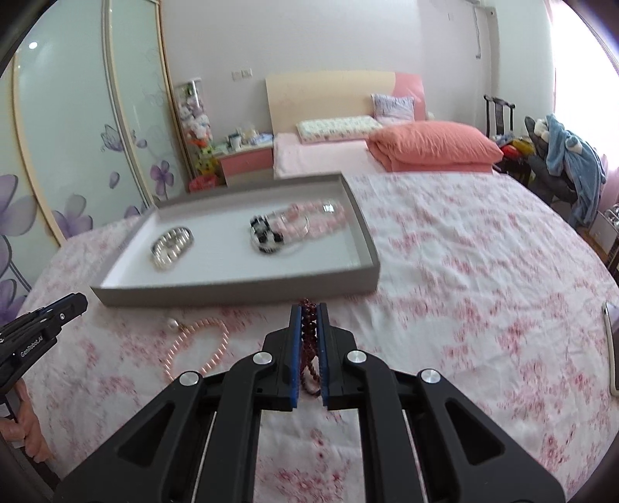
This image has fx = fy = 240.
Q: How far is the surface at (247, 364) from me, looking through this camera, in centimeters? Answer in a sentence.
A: The surface at (247, 364) has a depth from the camera of 6.8 cm.
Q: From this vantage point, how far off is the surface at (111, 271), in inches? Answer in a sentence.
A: Relative to the camera, the surface at (111, 271) sits at a depth of 9.4 in.
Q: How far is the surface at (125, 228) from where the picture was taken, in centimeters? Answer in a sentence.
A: Relative to the camera, the surface at (125, 228) sits at a depth of 37.4 cm.
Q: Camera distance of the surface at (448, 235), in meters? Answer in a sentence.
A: The depth of the surface at (448, 235) is 0.257 m.
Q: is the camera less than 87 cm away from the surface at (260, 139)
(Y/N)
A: N.
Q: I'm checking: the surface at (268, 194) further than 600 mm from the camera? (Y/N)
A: N.
